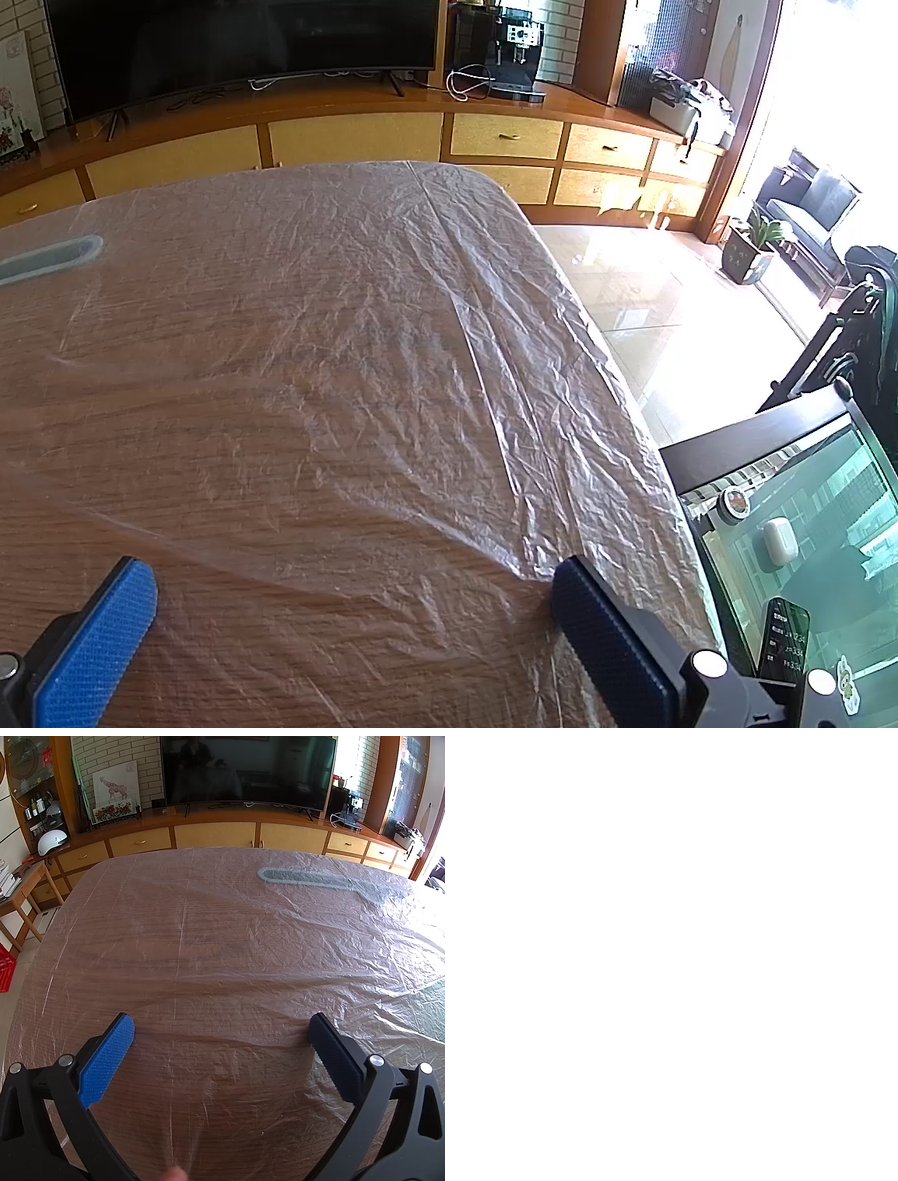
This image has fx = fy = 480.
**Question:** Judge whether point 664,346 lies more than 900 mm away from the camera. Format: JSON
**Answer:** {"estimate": true}

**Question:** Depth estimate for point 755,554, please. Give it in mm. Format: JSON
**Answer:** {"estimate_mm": 423}

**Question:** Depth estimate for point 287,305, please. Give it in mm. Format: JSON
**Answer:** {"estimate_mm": 174}

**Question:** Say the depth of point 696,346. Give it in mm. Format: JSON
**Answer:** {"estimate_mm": 1546}

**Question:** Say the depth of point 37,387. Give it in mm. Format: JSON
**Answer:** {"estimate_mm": 130}

